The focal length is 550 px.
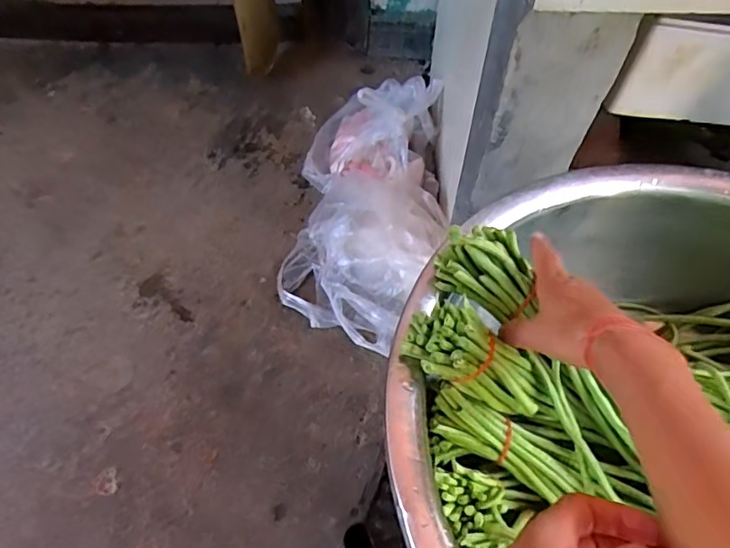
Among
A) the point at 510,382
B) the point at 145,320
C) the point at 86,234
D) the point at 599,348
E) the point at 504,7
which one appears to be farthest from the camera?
the point at 86,234

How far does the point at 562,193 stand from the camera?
587 millimetres

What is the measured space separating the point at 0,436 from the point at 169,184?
0.549m

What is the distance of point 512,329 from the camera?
0.458 meters

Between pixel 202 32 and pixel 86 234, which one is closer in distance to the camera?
pixel 86 234

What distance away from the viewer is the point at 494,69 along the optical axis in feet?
2.243

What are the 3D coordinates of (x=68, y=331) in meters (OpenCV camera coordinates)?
(-0.518, 0.100, 0.961)

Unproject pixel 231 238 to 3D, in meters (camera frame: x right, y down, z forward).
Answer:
(-0.258, -0.069, 1.069)

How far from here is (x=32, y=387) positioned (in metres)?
0.889

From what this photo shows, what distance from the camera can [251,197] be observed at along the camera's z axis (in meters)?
1.130

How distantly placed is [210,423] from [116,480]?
15.0cm

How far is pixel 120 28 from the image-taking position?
136.7cm

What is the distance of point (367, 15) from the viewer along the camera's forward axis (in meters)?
1.323

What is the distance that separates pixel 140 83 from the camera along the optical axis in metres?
1.356

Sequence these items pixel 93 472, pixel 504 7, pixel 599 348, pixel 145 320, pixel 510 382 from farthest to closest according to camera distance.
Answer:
pixel 145 320 → pixel 93 472 → pixel 504 7 → pixel 510 382 → pixel 599 348

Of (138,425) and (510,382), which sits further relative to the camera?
(138,425)

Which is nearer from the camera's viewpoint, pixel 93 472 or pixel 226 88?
pixel 93 472

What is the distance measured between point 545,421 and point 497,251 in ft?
0.569

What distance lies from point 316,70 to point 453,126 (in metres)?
0.466

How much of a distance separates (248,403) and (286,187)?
0.468 metres

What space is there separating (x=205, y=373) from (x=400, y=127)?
57.0cm

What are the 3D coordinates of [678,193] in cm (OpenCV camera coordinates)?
(33.6, -8.7, 59.0)

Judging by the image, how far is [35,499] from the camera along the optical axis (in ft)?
2.585
